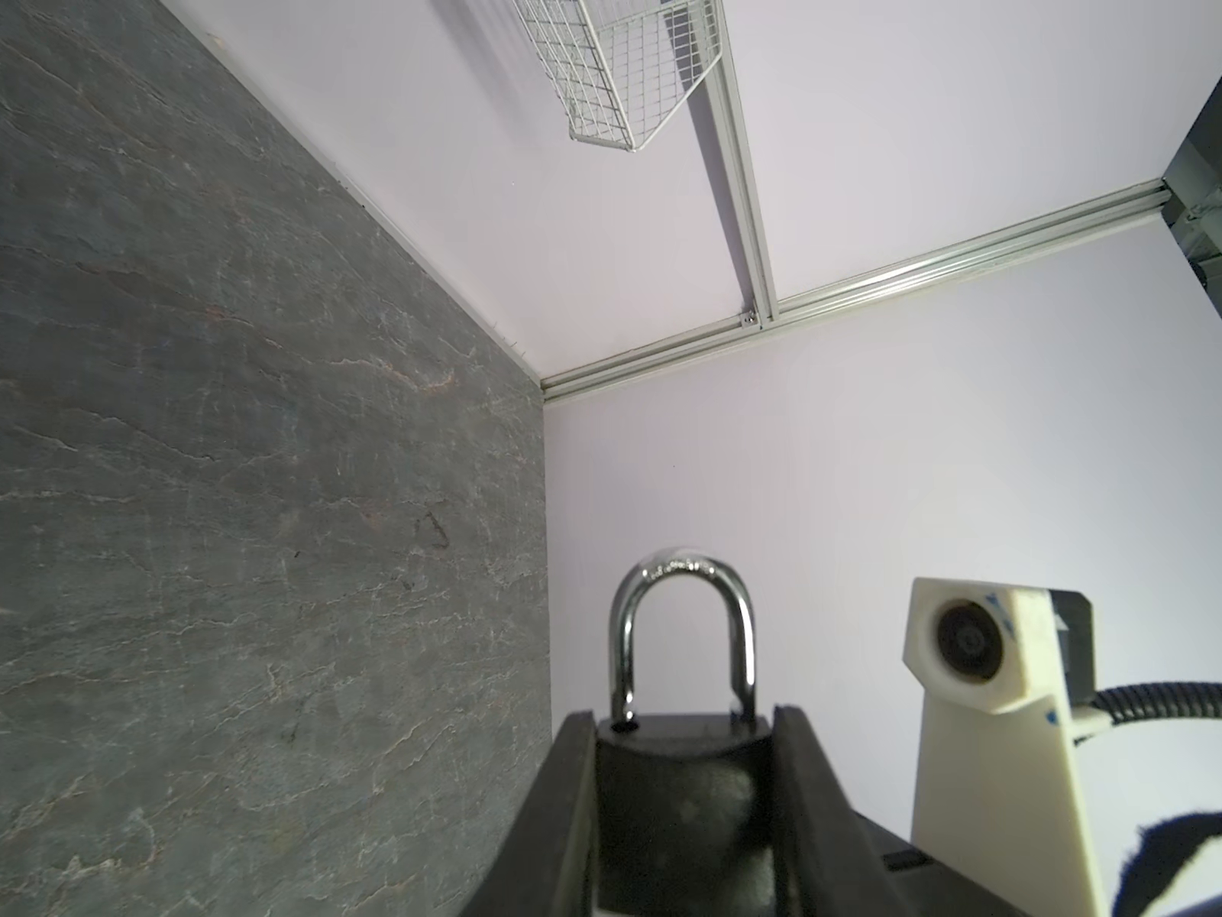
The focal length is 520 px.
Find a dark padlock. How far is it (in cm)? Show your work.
Position in the image: (681, 766)
Edges: (598, 733), (769, 732)
Size in the image = √((769 − 598)² + (733 − 732)²) = 171 px
Actual size ≈ 2.9 cm
Distance from the camera = focal length × actual size / size in the image = 520 × 2.9 / 171 = 8.8 cm
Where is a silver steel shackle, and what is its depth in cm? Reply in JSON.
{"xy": [676, 562], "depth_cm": 9.2}
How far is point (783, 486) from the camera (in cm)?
74.3
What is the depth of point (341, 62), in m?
0.460
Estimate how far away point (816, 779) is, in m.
0.075
